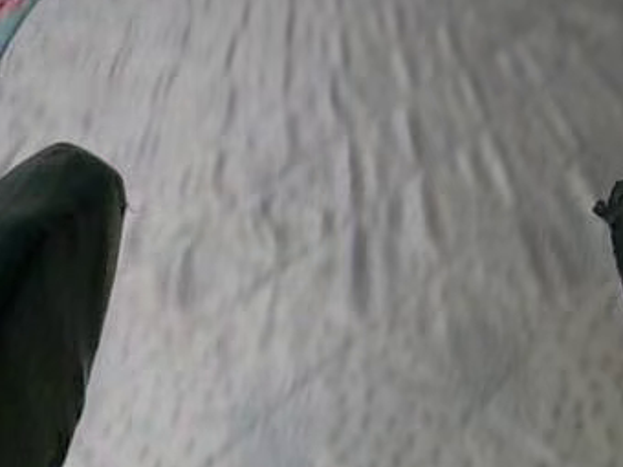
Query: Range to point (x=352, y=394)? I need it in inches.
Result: 20.9
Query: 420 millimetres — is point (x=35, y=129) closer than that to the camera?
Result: nope
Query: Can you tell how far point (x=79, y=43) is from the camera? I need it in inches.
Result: 38.7
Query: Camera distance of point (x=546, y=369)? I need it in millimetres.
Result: 533
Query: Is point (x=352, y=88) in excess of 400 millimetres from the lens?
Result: yep
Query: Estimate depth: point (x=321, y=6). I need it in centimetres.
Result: 99.6
